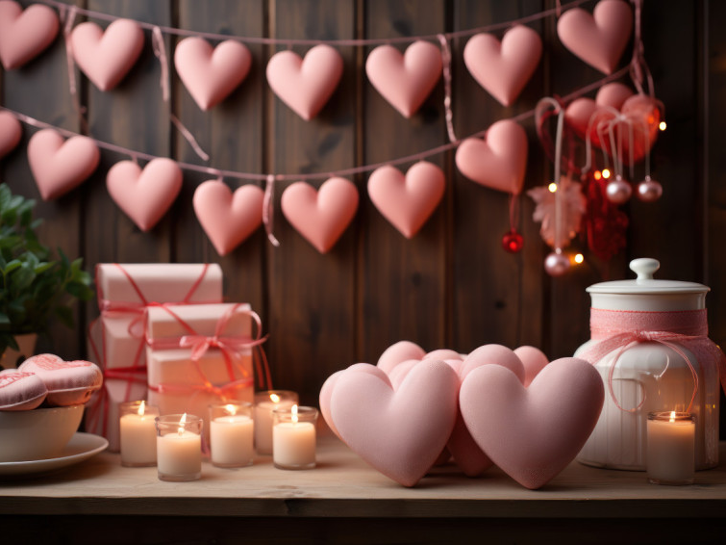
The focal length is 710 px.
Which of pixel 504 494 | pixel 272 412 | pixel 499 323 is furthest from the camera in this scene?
pixel 499 323

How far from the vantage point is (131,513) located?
3.30 ft

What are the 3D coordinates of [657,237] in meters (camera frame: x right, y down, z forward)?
(0.61, -0.07, 1.48)

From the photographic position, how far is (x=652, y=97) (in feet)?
4.66

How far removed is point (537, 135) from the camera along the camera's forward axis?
149cm

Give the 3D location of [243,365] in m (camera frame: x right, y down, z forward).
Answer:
(-0.22, 0.17, 1.31)

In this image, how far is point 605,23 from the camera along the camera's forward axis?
1414 millimetres

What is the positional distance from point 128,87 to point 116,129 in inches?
3.7

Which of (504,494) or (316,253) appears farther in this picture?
(316,253)

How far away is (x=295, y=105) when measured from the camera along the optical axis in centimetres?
146

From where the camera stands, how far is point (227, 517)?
1.05m

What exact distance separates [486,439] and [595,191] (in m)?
0.67

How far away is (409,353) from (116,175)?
699mm

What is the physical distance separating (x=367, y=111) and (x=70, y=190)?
2.13 feet

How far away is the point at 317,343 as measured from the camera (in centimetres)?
151

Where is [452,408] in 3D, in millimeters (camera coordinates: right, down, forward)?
(131, 200, 1043)

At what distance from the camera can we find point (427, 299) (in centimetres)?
151

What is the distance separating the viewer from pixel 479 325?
1506 mm

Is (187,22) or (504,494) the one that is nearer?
(504,494)

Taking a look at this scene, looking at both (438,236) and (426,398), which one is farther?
(438,236)

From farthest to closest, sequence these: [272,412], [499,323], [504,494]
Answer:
[499,323]
[272,412]
[504,494]

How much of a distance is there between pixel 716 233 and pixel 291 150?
0.90m

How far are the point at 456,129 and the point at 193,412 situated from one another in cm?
78
